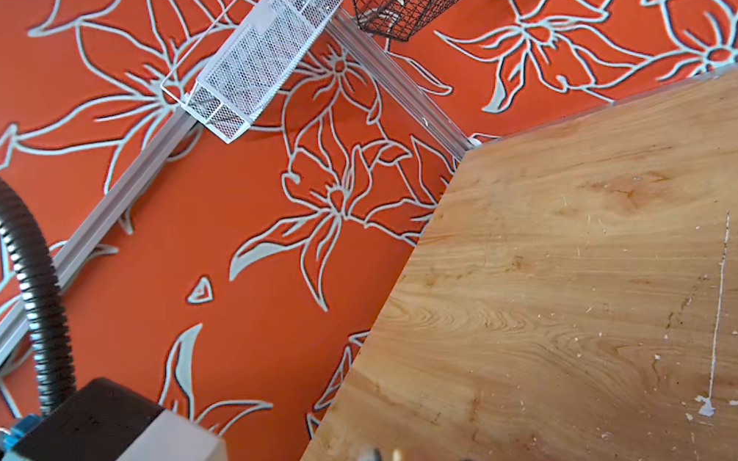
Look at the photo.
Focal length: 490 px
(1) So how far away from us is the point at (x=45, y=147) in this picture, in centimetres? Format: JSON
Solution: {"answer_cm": 71.3}
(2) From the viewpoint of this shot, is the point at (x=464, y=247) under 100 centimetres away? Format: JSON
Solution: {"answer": true}
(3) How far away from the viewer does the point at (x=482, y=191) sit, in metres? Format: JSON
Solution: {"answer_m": 0.820}
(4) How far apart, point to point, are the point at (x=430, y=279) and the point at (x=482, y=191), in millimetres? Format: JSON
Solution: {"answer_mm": 167}
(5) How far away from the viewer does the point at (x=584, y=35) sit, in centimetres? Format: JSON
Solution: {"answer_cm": 62.7}
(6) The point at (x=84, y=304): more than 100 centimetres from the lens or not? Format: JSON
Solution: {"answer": false}
